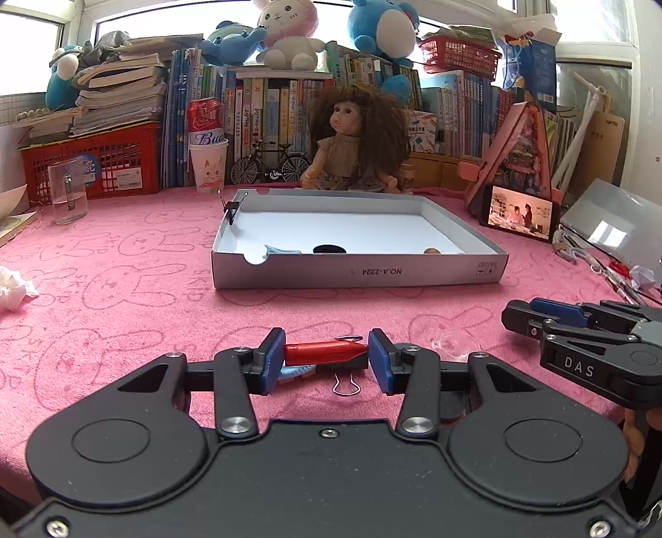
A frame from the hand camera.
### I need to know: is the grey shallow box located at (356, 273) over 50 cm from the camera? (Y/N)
N.

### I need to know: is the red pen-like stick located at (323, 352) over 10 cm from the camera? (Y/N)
Y.

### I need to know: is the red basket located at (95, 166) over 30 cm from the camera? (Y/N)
Y.

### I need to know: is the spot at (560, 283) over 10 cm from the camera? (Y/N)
Y.

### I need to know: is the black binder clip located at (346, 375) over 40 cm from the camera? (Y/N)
N.

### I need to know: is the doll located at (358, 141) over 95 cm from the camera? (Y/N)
N.

